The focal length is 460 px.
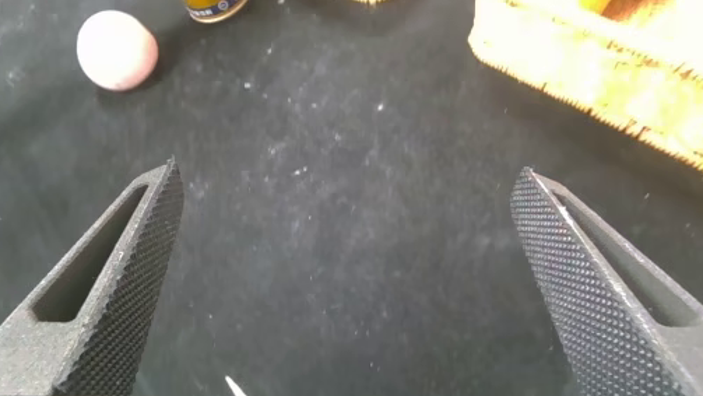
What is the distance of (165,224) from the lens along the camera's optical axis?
117 mm

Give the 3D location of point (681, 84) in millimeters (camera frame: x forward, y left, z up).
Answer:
(237, -162, 56)

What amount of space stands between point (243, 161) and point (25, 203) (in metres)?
0.208

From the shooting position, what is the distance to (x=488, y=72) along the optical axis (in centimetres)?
32.6

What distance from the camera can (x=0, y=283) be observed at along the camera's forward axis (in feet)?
1.127

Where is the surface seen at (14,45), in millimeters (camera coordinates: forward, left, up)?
(476, 377, 171)

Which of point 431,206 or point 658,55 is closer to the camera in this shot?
point 658,55

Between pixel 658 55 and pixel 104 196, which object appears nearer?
pixel 658 55

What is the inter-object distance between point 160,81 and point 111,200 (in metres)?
0.118

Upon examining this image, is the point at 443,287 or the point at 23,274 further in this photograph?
the point at 23,274

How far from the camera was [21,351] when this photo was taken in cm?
7.2

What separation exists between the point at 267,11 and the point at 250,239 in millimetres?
217

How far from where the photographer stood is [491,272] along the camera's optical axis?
0.269 metres

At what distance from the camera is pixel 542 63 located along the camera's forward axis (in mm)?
292

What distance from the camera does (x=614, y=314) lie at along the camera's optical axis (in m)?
0.092

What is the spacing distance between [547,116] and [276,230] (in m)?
0.192

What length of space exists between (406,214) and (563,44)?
133 mm

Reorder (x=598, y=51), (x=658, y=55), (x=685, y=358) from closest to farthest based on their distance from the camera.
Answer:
(x=685, y=358), (x=658, y=55), (x=598, y=51)

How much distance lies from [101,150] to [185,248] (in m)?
0.138

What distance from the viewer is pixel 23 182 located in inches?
15.12

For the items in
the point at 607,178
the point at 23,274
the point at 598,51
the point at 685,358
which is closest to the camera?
the point at 685,358

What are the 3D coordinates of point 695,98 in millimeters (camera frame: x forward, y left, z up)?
(237, -168, 49)

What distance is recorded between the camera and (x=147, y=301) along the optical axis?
0.102 metres
